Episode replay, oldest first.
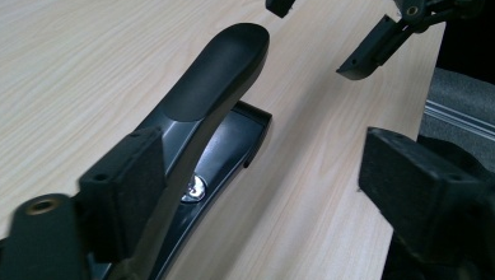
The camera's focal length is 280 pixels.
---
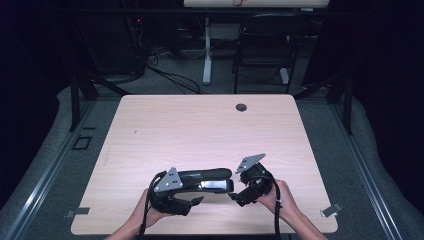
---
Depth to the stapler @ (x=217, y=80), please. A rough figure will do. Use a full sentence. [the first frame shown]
Seen from the camera, the stapler @ (x=217, y=80) lies at a depth of 0.16 meters.
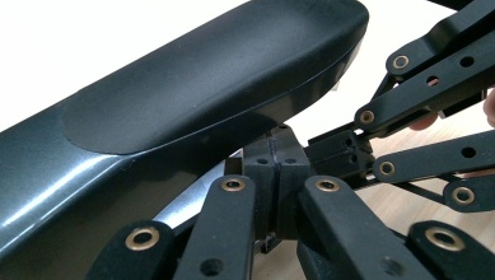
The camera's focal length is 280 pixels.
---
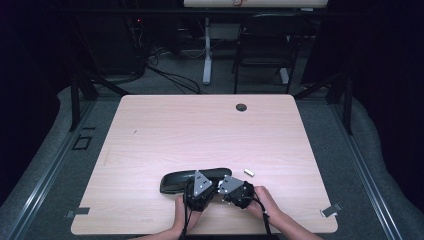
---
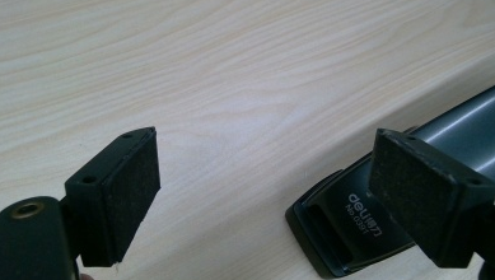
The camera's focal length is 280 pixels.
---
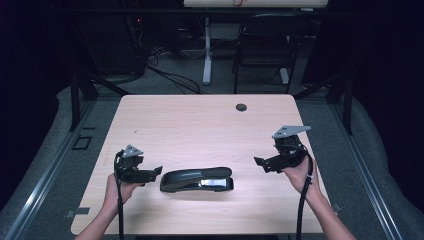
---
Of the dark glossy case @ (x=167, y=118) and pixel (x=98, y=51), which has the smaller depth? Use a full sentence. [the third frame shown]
Between pixel (x=98, y=51) and the dark glossy case @ (x=167, y=118), the nearer to the camera turns out to be the dark glossy case @ (x=167, y=118).
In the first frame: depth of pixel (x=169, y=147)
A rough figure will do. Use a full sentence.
Along the camera's viewing axis, pixel (x=169, y=147) is 0.14 meters out.
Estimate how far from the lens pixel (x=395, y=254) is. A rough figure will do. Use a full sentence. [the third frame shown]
Pixel (x=395, y=254) is at a depth of 0.05 meters.
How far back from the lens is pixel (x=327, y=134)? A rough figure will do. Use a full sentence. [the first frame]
Relative to the camera, pixel (x=327, y=134) sits at a depth of 0.26 meters.
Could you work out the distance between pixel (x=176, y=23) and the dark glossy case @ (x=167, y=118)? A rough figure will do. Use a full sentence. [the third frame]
The 3D distance between pixel (x=176, y=23) and the dark glossy case @ (x=167, y=118) comes to 0.26 meters.
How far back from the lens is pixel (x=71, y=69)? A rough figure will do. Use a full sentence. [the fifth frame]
The camera depth at pixel (x=71, y=69) is 0.21 meters.
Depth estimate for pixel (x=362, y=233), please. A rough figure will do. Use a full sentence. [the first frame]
The range from the camera to pixel (x=362, y=233) is 0.21 meters.
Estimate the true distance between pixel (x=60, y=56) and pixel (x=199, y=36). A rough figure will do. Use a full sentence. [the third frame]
Pixel (x=60, y=56) and pixel (x=199, y=36) sit about 0.22 meters from each other.
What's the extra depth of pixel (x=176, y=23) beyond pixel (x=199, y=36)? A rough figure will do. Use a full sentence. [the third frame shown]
Along the depth axis, pixel (x=176, y=23) lies beyond pixel (x=199, y=36) by 0.21 meters.
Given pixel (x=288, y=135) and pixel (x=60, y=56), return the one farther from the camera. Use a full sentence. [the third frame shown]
For pixel (x=288, y=135) versus pixel (x=60, y=56), the deeper object is pixel (x=60, y=56).
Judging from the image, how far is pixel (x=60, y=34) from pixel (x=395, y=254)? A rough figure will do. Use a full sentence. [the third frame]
The vector from pixel (x=60, y=34) to pixel (x=395, y=254) has a length of 0.32 meters.
